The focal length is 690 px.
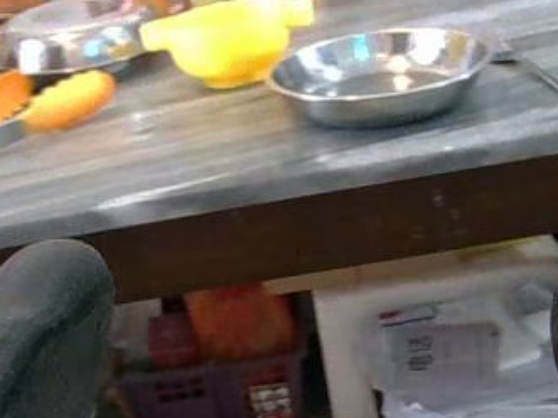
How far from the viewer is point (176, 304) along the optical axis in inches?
43.35

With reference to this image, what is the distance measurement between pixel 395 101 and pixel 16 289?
356 millimetres

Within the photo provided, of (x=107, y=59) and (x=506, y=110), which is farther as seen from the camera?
(x=107, y=59)

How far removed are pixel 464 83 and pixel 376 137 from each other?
6.2 cm

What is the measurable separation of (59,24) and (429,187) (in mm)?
405

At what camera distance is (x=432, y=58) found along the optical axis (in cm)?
51.0

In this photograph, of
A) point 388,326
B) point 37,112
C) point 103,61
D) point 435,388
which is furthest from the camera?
point 388,326

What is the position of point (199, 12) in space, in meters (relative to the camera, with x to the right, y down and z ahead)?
(-0.067, -0.166, 0.586)

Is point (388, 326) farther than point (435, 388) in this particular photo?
Yes

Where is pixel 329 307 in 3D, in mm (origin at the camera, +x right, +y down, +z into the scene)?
(74, 145, 992)

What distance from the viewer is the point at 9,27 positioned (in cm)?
65.4

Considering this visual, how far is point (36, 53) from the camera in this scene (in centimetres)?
62.4

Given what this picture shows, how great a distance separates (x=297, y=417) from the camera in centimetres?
112.7

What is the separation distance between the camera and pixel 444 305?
3.184 ft

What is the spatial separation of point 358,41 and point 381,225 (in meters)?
0.170

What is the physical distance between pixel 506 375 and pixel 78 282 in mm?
839

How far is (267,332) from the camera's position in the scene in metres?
1.068

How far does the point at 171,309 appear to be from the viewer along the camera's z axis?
3.615 ft

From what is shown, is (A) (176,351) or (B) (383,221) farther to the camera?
(A) (176,351)

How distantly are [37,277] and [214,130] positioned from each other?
1.337ft

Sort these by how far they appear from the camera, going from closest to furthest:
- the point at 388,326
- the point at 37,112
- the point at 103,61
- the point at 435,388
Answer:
1. the point at 37,112
2. the point at 103,61
3. the point at 435,388
4. the point at 388,326

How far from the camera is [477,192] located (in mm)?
424

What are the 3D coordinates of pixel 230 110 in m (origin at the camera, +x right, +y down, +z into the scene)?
(-0.037, -0.074, 0.515)
